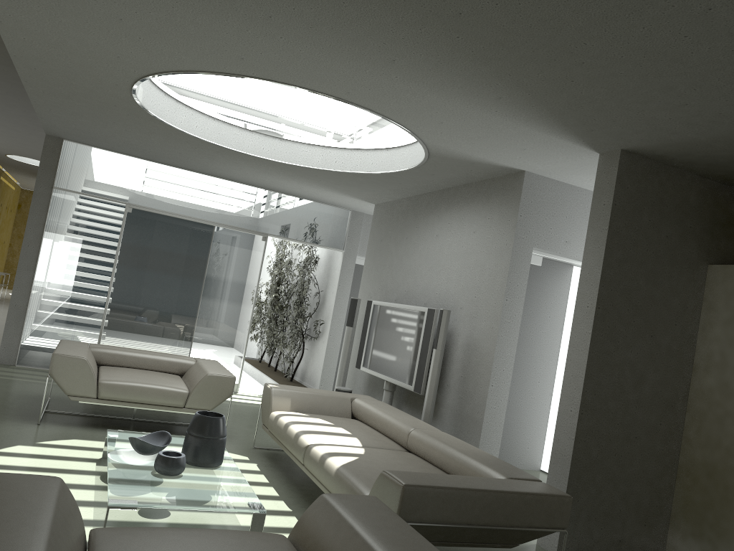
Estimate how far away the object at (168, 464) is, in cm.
370.2
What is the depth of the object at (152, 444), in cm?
402.3
